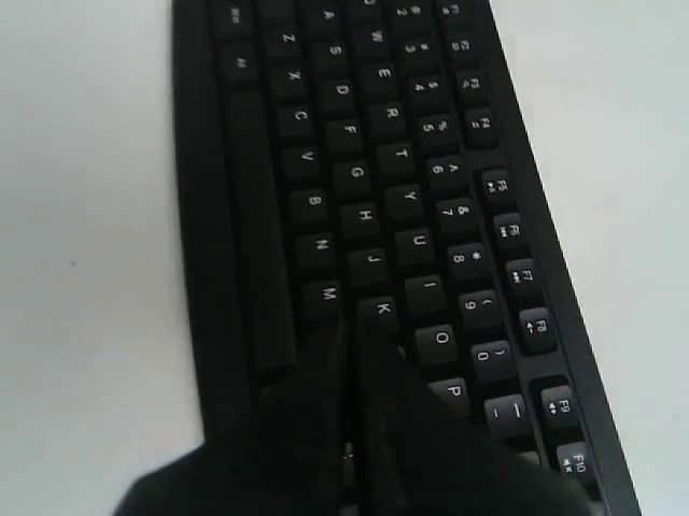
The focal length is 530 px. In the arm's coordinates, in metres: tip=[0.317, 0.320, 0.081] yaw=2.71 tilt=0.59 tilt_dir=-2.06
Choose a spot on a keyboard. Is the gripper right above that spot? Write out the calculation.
Keyboard: pixel (360, 183)
Where the gripper would land: (333, 375)
Gap right in the image ≈ 0.009 m
Gap up in the image ≈ 0.074 m
Image right, in the arm's axes = (cos(yaw), sin(yaw)) = (cos(2.71), sin(2.71)) = (-0.908, 0.418)
Image up, in the arm's axes = (-sin(yaw), cos(yaw)) = (-0.418, -0.908)
Move = gap right * image right + gap up * image up = 0.009 * (-0.908, 0.418) + 0.074 * (-0.418, -0.908) = (-0.039, -0.063) m
New position = tip + move = (0.317, 0.320) + (-0.039, -0.063) = (0.278, 0.257) m
Length of the move = sqrt((-0.039)^2 + (-0.063)^2) = 0.074 m
Lined up (within 0.02 m)? 0.074 >= 0.02, so no
